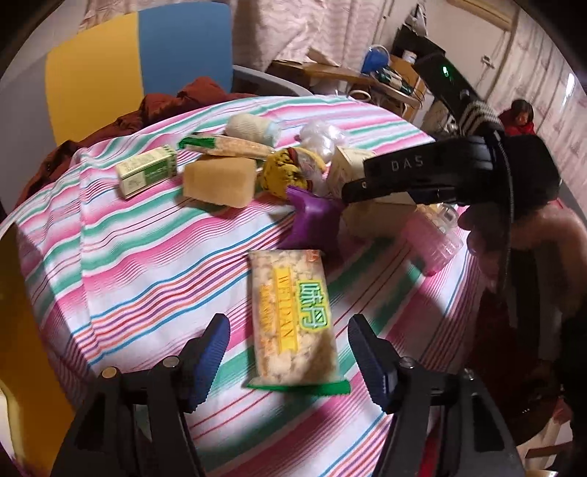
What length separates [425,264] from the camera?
0.203m

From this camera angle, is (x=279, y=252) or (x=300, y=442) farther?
(x=279, y=252)

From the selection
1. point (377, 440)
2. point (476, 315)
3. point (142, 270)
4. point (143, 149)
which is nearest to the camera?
point (377, 440)

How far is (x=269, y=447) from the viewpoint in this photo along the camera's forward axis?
0.334 feet

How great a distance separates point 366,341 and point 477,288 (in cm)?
22.2

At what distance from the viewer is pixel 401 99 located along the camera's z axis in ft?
3.881

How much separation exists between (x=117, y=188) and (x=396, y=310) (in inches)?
12.51

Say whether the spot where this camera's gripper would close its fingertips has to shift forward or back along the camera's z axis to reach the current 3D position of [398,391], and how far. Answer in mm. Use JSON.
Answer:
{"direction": "back", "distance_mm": 67}

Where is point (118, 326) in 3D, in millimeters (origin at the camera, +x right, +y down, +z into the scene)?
(-125, 51, 126)

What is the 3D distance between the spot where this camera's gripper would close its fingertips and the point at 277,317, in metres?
0.015

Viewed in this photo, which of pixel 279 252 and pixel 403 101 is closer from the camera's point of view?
pixel 279 252

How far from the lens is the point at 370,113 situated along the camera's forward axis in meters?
0.473

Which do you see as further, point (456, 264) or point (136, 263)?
point (456, 264)

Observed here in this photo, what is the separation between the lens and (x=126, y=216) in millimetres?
184

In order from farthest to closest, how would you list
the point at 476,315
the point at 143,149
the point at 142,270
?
the point at 143,149
the point at 476,315
the point at 142,270

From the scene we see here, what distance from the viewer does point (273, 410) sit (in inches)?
4.61

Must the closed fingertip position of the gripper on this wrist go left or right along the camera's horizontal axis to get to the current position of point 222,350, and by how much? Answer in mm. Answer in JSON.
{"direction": "left", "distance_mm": 34}

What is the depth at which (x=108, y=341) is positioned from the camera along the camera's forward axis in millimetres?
116

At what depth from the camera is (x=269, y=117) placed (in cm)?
34.5

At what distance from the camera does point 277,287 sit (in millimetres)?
154

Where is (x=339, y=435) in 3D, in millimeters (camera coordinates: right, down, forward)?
(33, 118, 112)

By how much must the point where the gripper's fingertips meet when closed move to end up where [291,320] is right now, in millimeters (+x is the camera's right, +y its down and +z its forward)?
(2, 6, 12)

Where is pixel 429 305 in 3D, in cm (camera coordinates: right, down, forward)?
(13.3, 4.6, 18.0)

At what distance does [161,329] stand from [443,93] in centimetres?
24.2

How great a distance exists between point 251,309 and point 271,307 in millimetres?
19

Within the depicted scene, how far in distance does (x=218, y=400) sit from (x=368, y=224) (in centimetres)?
18.9

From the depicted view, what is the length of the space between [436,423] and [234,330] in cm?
18.0
